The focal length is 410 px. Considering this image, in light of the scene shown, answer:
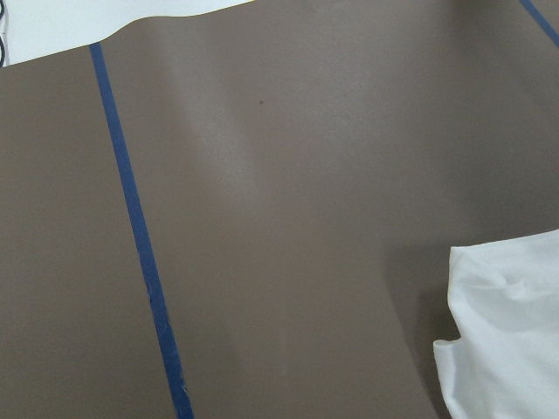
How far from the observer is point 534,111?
338 millimetres

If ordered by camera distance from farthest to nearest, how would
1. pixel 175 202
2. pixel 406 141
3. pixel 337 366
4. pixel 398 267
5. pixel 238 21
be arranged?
pixel 238 21 > pixel 406 141 > pixel 175 202 > pixel 398 267 > pixel 337 366

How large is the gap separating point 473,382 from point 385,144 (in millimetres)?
181

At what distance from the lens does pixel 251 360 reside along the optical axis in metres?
0.262

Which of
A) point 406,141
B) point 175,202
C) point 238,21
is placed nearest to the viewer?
point 175,202

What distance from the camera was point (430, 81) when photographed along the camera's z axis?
35.2 cm

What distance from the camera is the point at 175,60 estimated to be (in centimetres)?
36.1

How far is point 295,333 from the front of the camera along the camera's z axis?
269 millimetres

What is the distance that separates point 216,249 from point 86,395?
12.3cm

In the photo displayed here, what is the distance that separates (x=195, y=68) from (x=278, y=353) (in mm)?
249

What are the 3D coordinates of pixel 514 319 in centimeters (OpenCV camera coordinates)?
(15.5, 7.1, 26.7)

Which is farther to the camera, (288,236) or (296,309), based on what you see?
(288,236)

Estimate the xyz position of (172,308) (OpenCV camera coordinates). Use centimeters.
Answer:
(-7.3, 6.6, 27.5)

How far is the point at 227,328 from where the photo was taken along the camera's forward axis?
0.270 metres

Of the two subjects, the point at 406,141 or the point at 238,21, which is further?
the point at 238,21

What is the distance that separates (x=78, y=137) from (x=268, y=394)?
0.811 ft

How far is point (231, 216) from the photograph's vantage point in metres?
0.302

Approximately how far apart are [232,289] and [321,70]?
20.6 centimetres

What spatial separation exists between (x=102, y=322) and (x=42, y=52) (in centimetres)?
40.0

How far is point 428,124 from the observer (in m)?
0.334

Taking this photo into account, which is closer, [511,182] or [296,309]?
[296,309]

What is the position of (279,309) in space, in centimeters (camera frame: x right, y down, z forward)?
(0.0, 6.6, 27.5)

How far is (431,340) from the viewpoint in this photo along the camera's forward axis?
0.267 metres
